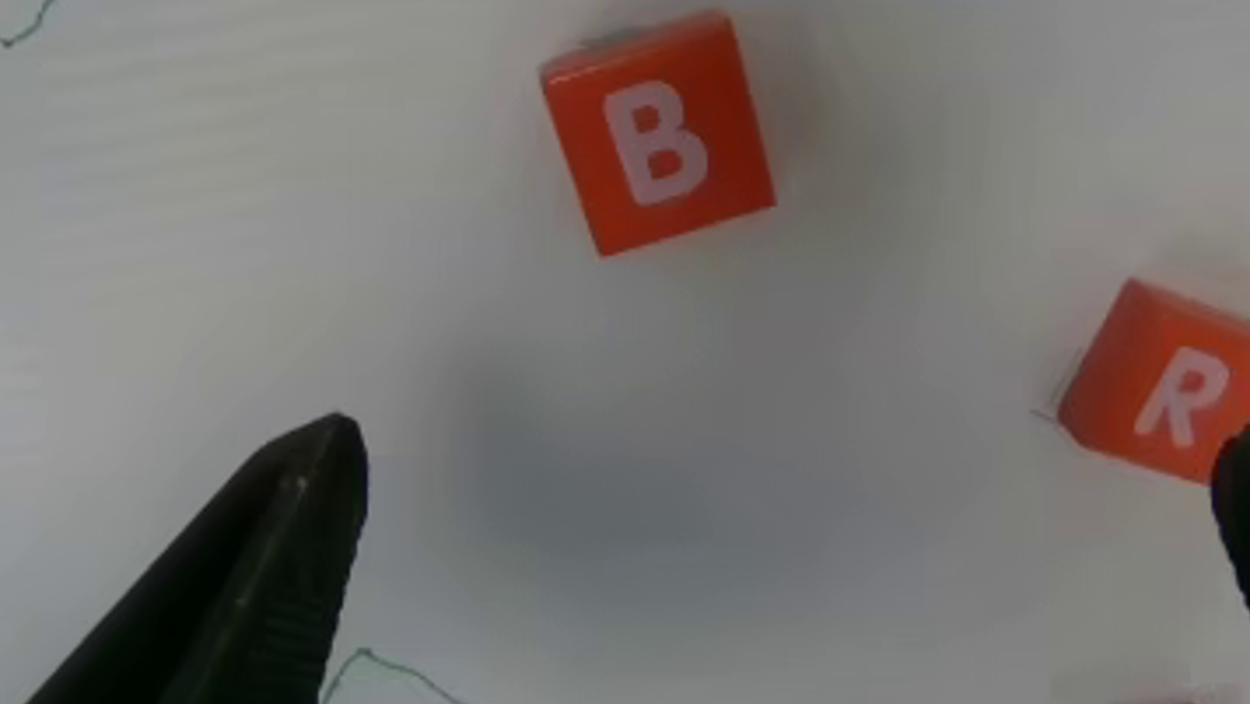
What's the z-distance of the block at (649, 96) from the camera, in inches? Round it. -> Around 7 inches
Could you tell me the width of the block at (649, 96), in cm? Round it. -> Around 3 centimetres
